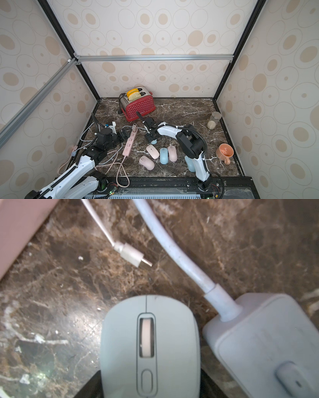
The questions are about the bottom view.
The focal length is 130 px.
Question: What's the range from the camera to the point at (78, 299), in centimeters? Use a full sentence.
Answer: Measured from the camera, the point at (78, 299) is 9.3cm away.

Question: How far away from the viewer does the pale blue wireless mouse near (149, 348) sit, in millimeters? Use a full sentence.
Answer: The pale blue wireless mouse near (149, 348) has a depth from the camera of 66mm.

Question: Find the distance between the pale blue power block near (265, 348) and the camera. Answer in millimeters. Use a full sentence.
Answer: The pale blue power block near (265, 348) appears at a camera distance of 68mm.

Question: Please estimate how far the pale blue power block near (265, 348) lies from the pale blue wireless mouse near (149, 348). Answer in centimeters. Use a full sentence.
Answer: The real-world distance between the pale blue power block near (265, 348) and the pale blue wireless mouse near (149, 348) is approximately 5.8cm.

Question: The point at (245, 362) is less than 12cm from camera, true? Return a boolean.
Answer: true

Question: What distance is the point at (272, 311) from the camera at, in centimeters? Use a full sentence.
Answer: The point at (272, 311) appears at a camera distance of 6.6cm.

